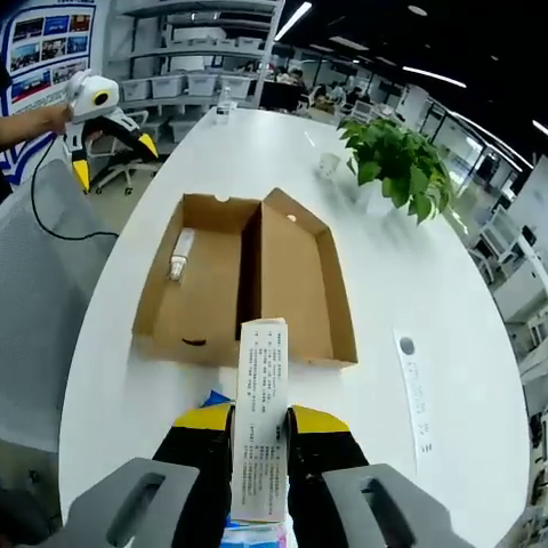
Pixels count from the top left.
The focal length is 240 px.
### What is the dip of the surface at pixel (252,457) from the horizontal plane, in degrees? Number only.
21

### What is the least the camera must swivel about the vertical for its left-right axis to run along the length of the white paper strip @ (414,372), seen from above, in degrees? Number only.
86

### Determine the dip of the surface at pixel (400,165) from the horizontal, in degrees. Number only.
79

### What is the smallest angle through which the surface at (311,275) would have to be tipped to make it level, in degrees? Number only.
31

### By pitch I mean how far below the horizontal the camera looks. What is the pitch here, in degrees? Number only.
48

